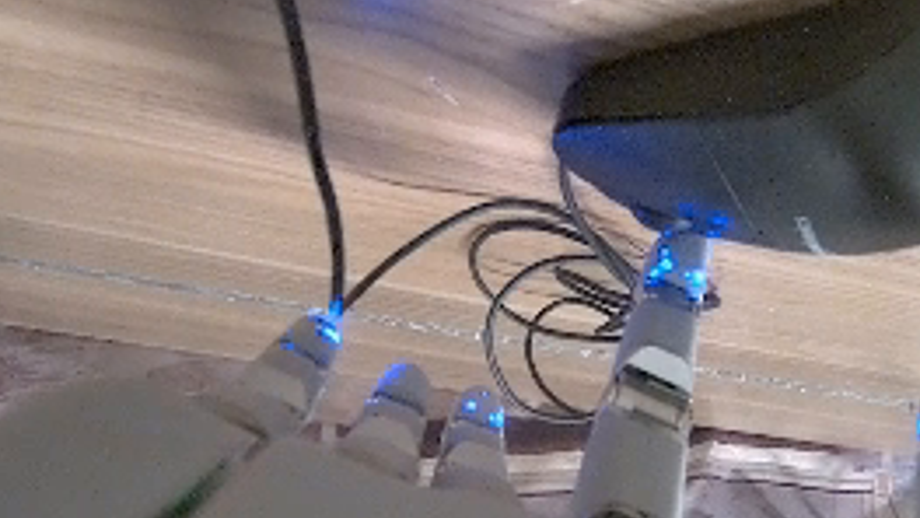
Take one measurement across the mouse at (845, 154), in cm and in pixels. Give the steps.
Real size: about 4.3 cm
Opposite edges: (813, 6), (867, 252)
Size in the image = sqrt((867 - 813)^2 + (252 - 6)^2) = 252 px
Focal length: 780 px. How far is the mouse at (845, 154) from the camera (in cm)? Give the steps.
Distance = focal length * real size / size in the image = 780 * 4.3 / 252 = 13.3 cm
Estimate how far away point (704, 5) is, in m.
0.142
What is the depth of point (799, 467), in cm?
81.2
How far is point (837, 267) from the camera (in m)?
0.273
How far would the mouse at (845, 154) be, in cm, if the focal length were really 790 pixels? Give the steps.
Distance = focal length * real size / size in the image = 790 * 4.3 / 252 = 13.5 cm
